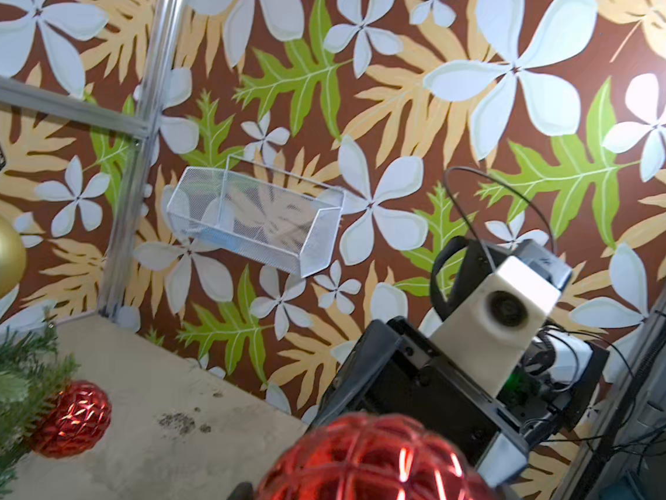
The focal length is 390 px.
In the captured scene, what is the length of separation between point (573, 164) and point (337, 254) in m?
0.438

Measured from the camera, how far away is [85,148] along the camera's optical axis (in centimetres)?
79.6

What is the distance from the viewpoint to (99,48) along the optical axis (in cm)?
76.3

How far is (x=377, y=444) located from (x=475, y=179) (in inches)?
26.26

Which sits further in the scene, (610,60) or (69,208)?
(69,208)

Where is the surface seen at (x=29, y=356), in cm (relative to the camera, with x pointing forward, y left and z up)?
(29.5, 21.0, -7.2)

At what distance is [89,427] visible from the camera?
0.310 meters

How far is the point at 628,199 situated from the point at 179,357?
2.883 ft

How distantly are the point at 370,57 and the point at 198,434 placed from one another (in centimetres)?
67.0

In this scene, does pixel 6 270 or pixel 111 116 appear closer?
pixel 6 270

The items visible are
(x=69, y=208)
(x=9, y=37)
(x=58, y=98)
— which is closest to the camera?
(x=9, y=37)

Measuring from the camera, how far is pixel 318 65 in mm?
761

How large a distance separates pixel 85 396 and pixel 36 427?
0.107 feet

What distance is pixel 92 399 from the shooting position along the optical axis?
318 millimetres

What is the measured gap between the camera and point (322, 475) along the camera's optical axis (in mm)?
66

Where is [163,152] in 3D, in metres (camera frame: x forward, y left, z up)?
(0.899, 0.351, 0.187)

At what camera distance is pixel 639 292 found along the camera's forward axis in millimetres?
598

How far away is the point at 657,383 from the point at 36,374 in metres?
0.787

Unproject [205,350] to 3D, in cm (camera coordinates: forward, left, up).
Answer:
(90.5, 28.0, -21.5)

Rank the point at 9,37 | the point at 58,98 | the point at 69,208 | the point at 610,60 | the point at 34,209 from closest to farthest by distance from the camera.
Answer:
the point at 610,60 < the point at 9,37 < the point at 58,98 < the point at 34,209 < the point at 69,208

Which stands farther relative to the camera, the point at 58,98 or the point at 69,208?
the point at 69,208

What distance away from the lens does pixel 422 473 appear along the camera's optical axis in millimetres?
64

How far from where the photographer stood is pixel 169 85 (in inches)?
34.67
